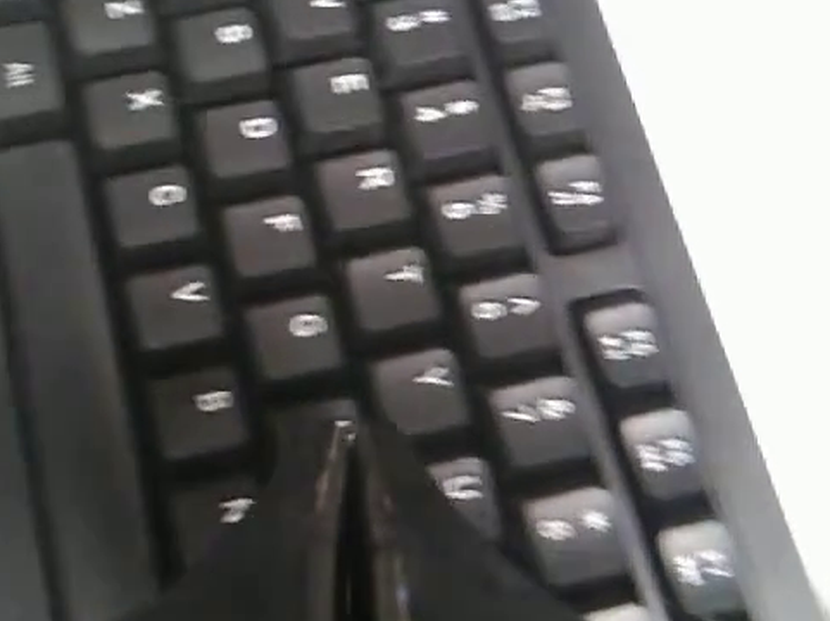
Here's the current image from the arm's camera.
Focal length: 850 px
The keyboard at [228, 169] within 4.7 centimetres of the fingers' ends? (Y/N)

N

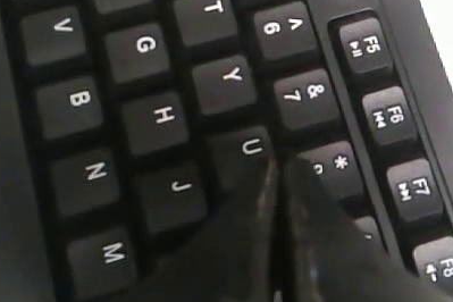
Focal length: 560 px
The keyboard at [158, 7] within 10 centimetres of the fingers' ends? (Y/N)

Y

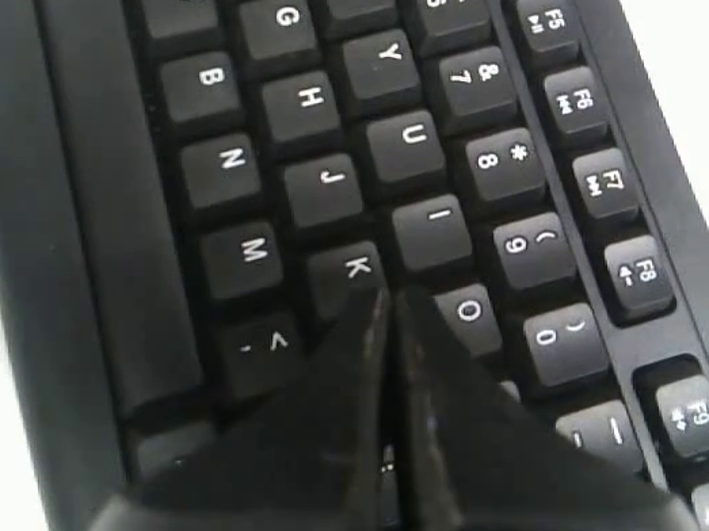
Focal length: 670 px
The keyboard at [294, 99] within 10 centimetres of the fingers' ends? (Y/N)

Y

